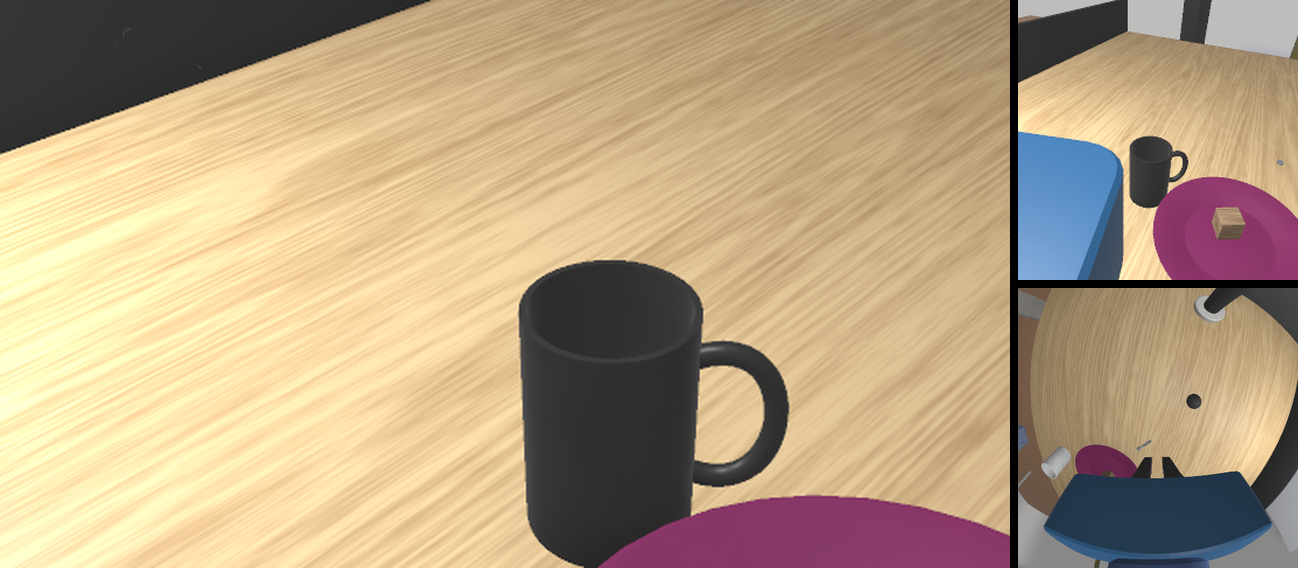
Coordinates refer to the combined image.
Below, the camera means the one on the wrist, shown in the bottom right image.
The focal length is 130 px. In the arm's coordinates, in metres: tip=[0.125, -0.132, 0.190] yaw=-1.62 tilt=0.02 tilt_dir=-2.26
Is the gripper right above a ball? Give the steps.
Ball: at (1194, 401)
Where the gripper would land: (1155, 406)
Gap right in the picture ≈ 0.094 m
Gap up in the picture ≈ 0.023 m
Picture right, in the arm's axes = (cos(yaw), sin(yaw)) = (cos(-1.62), sin(-1.62)) = (-0.049, -0.999)
Picture up, in the arm's axes = (-sin(yaw), cos(yaw)) = (0.999, -0.049)
Move = gap right · picture right + gap up · picture up = 0.094 · (-0.049, -0.999) + 0.023 · (0.999, -0.049) = (0.018, -0.095) m
Target = tip + move = (0.125, -0.132) + (0.018, -0.095) = (0.143, -0.227) m
Length of the move = √(0.018² + (-0.095)²) = 0.097 m
Lined up (within 0.02 m)? 0.097 ≥ 0.02, so no
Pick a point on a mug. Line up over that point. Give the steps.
Mug: at (1056, 462)
Where the gripper would land: (1155, 406)
Gap right in the picture ≈ -0.334 m
Gap up in the picture ≈ -0.146 m
Picture right, in the arm's axes = (cos(yaw), sin(yaw)) = (cos(-1.62), sin(-1.62)) = (-0.049, -0.999)
Picture up, in the arm's axes = (-sin(yaw), cos(yaw)) = (0.999, -0.049)
Move = gap right · picture right + gap up · picture up = -0.334 · (-0.049, -0.999) + (-0.146) · (0.999, -0.049) = (-0.129, 0.341) m
Target = tip + move = (0.125, -0.132) + (-0.129, 0.341) = (-0.004, 0.209) m
Length of the move = √((-0.129)² + 0.341²) = 0.365 m
Lined up before moving (within 0.02 m)? 0.365 ≥ 0.02, so no
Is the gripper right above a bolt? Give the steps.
Bolt: at (1143, 445)
Where the gripper would land: (1155, 406)
Gap right in the picture ≈ -0.038 m
Gap up in the picture ≈ -0.115 m
Picture right, in the arm's axes = (cos(yaw), sin(yaw)) = (cos(-1.62), sin(-1.62)) = (-0.049, -0.999)
Picture up, in the arm's axes = (-sin(yaw), cos(yaw)) = (0.999, -0.049)
Move = gap right · picture right + gap up · picture up = -0.038 · (-0.049, -0.999) + (-0.115) · (0.999, -0.049) = (-0.113, 0.044) m
Target = tip + move = (0.125, -0.132) + (-0.113, 0.044) = (0.012, -0.088) m
Length of the move = √((-0.113)² + 0.044²) = 0.121 m
Lined up (within 0.02 m)? 0.121 ≥ 0.02, so no
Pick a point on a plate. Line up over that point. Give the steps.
Plate: at (1103, 462)
Where the gripper would land: (1155, 406)
Gap right in the picture ≈ -0.184 m
Gap up in the picture ≈ -0.185 m
Picture right, in the arm's axes = (cos(yaw), sin(yaw)) = (cos(-1.62), sin(-1.62)) = (-0.049, -0.999)
Picture up, in the arm's axes = (-sin(yaw), cos(yaw)) = (0.999, -0.049)
Move = gap right · picture right + gap up · picture up = -0.184 · (-0.049, -0.999) + (-0.185) · (0.999, -0.049) = (-0.176, 0.193) m
Target = tip + move = (0.125, -0.132) + (-0.176, 0.193) = (-0.051, 0.061) m
Length of the move = √((-0.176)² + 0.193²) = 0.261 m
Lined up before moving (within 0.02 m)? 0.261 ≥ 0.02, so no
